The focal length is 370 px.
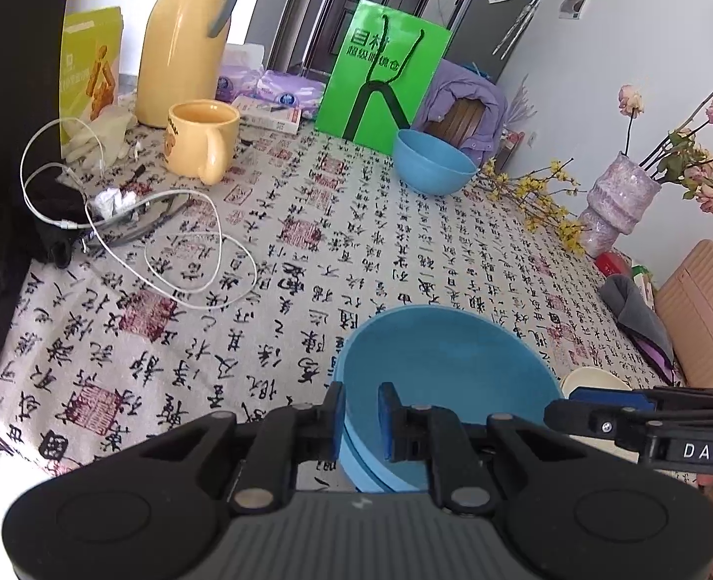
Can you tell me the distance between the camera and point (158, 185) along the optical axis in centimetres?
37.8

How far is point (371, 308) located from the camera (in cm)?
35.6

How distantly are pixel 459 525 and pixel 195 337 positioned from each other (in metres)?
0.26

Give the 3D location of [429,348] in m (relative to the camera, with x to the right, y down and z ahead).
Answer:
(0.050, 0.039, 0.247)

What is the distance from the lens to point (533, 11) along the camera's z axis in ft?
6.81

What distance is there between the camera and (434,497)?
0.06 metres

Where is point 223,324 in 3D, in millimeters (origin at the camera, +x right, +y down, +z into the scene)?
(-107, 28, 284)

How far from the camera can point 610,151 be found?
1.15m

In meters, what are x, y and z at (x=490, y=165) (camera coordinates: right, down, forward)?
(0.273, -0.255, 0.692)

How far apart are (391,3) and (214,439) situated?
195.94 inches

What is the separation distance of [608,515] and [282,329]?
11.00 inches

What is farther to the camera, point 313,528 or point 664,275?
point 664,275

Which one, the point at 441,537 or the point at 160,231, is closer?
the point at 441,537

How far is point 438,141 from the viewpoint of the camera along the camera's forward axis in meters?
0.61

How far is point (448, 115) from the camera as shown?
1.17 meters

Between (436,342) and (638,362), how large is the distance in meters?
0.48

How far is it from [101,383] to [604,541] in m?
0.28

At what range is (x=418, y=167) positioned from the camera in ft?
1.74

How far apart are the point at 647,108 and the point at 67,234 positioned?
163.5 cm

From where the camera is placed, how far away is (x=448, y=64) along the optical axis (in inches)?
44.03

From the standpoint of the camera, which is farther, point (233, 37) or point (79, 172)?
point (233, 37)

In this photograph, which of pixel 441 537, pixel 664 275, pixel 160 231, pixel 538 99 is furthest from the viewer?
pixel 538 99

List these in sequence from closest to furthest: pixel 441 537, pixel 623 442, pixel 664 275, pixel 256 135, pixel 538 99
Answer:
pixel 441 537 < pixel 623 442 < pixel 256 135 < pixel 664 275 < pixel 538 99
